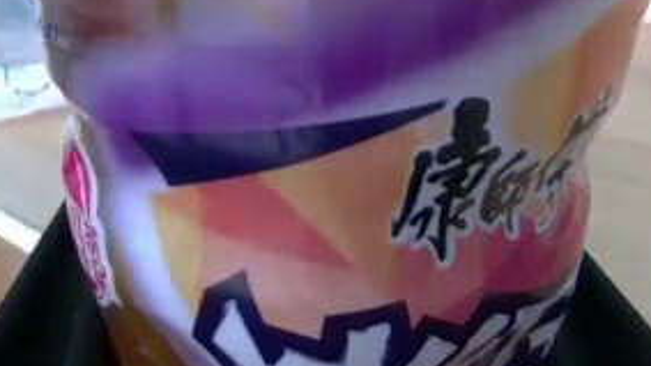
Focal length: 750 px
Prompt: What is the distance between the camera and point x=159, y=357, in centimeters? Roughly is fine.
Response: 8 cm

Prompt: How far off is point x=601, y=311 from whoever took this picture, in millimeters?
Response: 96 mm

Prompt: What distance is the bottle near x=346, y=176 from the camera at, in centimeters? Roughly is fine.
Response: 7 cm

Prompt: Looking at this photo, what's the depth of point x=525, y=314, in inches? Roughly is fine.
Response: 3 in

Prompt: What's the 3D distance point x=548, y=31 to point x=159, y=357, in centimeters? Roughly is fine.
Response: 5 cm

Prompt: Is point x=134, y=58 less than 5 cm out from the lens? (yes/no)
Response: No

